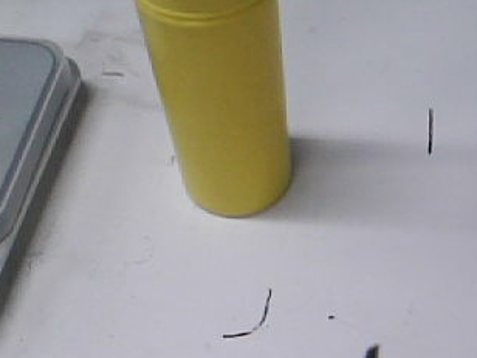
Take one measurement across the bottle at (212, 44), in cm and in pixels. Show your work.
True size ≈ 5.9 cm
Endpoints: (151, 58), (278, 31)
Apparent size = √((278 - 151)² + (58 - 31)²) = 130 px
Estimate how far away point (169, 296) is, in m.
0.406
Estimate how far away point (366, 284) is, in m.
0.413
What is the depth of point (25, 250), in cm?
41.9
